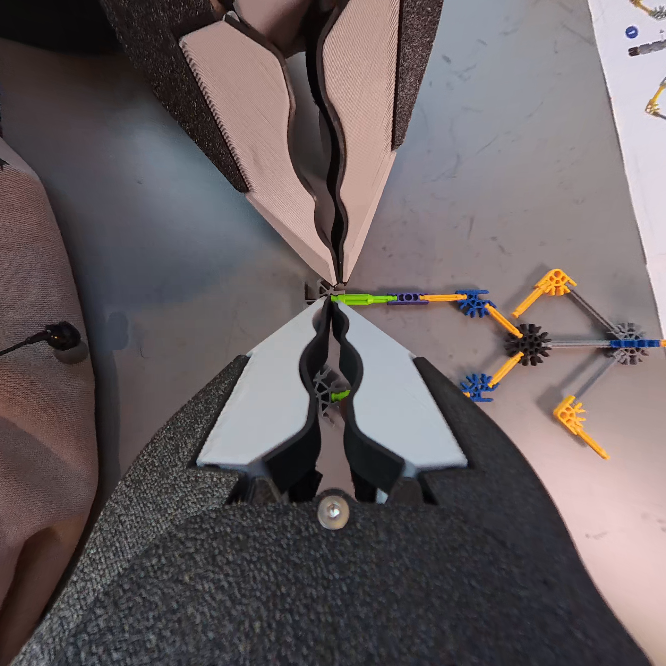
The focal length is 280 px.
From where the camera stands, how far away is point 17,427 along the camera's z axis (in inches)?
4.90

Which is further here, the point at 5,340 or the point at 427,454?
the point at 5,340

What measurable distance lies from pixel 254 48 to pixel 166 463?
111 millimetres

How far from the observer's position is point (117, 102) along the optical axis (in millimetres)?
164

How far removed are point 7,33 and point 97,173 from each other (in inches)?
3.56

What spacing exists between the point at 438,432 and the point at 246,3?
13.7 cm

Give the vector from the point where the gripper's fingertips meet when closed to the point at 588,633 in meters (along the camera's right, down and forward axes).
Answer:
(0.038, 0.059, -0.112)

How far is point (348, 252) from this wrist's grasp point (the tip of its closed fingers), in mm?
32

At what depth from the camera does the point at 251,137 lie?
0.092 meters

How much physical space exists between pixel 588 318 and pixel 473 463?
0.149 meters

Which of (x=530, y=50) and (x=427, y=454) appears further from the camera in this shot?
(x=530, y=50)

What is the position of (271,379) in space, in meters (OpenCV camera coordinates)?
(-0.019, 0.014, 0.087)

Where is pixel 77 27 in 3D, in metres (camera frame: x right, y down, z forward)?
(-0.140, -0.167, 0.153)

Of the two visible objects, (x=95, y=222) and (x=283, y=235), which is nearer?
(x=283, y=235)

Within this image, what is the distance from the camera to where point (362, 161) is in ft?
0.348

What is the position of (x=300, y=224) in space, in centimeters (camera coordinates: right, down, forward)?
(-1.4, -4.5, 11.6)

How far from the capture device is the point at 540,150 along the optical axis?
6.20 inches

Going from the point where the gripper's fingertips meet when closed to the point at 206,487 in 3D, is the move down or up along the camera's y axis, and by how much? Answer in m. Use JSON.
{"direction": "down", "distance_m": 0.047}

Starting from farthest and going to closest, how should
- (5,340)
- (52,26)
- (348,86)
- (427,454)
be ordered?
1. (52,26)
2. (5,340)
3. (348,86)
4. (427,454)

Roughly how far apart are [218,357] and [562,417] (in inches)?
7.66

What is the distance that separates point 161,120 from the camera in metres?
0.163

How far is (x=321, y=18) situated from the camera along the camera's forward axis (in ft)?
0.276

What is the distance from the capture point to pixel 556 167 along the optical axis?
6.19 inches

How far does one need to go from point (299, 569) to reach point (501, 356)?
15.3 centimetres

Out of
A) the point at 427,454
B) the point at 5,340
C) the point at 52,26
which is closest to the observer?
the point at 427,454

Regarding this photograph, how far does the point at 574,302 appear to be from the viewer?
156 millimetres

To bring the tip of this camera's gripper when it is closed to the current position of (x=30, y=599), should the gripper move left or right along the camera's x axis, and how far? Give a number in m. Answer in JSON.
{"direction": "left", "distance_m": 0.151}
